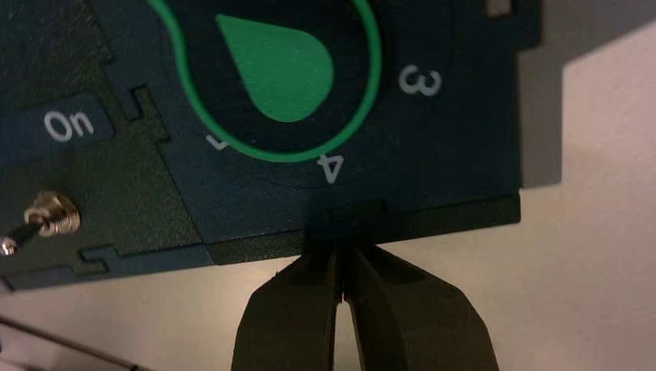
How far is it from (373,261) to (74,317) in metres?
0.286

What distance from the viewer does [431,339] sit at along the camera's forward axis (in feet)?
0.231

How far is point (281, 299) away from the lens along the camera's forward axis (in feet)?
0.265

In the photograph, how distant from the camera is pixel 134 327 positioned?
0.266m

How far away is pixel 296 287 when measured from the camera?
0.087 metres

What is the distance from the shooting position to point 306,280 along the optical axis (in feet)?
0.299

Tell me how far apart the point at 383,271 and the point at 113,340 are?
0.285 meters

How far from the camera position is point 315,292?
0.279 feet

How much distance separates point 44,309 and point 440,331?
1.078 feet

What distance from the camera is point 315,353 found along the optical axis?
69 millimetres

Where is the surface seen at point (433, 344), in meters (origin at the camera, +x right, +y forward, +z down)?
(0.021, 0.070, 0.032)

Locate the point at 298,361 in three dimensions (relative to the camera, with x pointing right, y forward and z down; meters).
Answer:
(-0.006, 0.069, 0.035)

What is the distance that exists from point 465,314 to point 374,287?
0.023 m

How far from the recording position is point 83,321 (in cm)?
27.3
